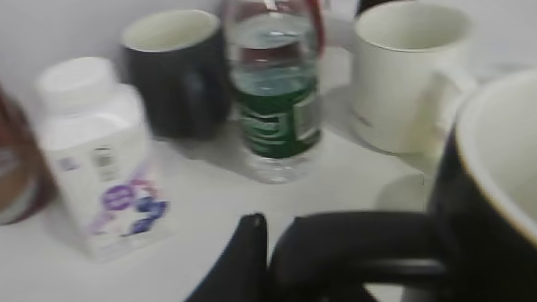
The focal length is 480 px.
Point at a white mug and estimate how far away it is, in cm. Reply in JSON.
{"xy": [411, 81], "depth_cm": 32.4}
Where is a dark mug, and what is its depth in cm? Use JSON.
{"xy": [200, 81], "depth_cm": 35.5}
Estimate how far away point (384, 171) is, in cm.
34.9
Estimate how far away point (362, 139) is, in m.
0.38
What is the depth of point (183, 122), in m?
0.37
